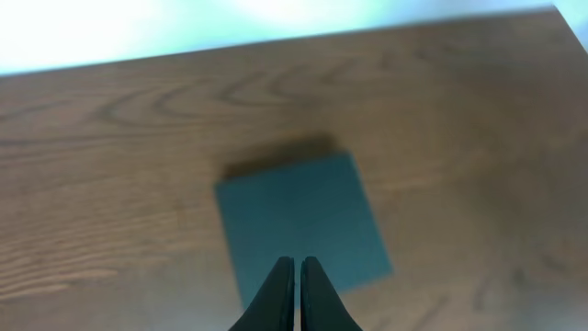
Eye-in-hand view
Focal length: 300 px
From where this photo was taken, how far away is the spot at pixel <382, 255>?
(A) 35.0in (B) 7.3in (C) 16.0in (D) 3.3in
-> (C)
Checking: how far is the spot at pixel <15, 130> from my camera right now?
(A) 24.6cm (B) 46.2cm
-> (B)
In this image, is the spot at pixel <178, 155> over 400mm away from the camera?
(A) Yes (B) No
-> (A)
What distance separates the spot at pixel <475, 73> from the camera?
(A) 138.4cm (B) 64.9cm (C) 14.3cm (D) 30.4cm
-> (B)
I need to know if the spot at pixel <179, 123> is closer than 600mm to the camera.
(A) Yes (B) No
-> (A)
